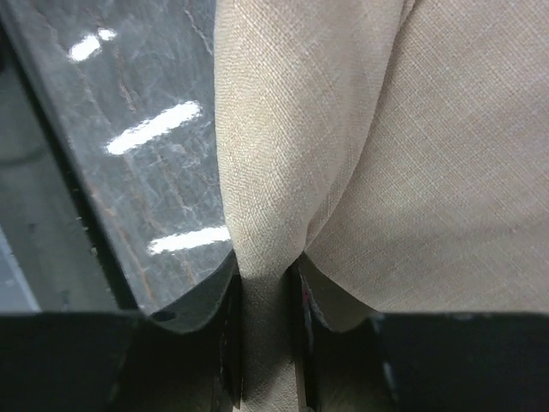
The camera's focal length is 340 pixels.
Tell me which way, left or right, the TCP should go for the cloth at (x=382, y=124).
right
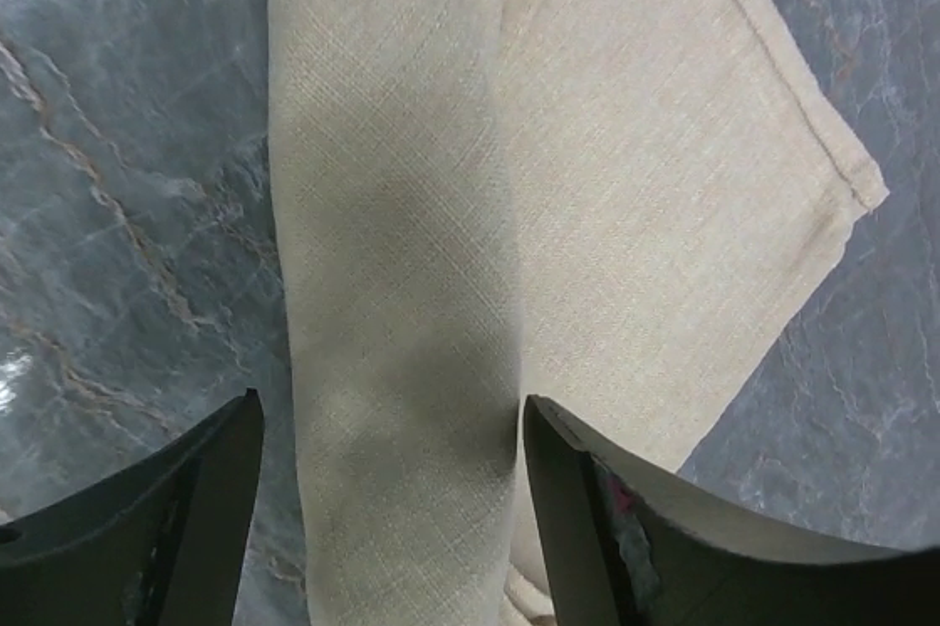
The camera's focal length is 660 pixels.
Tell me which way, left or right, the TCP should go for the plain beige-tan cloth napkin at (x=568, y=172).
right
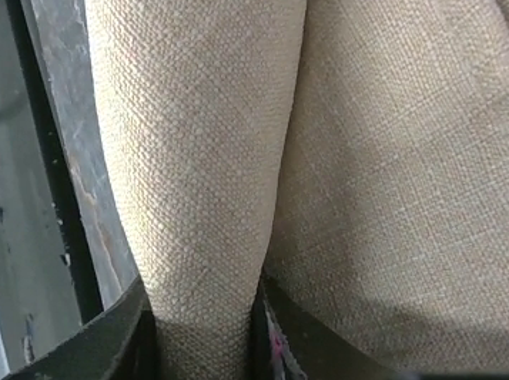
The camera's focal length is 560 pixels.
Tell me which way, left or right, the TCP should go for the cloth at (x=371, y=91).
right
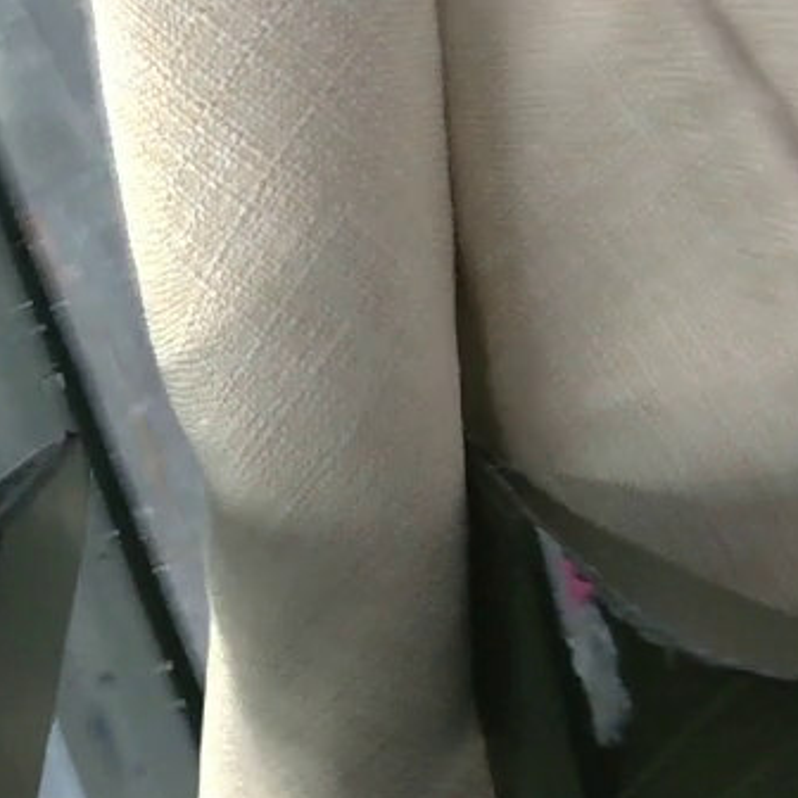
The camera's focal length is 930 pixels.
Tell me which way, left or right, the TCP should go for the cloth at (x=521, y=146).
right
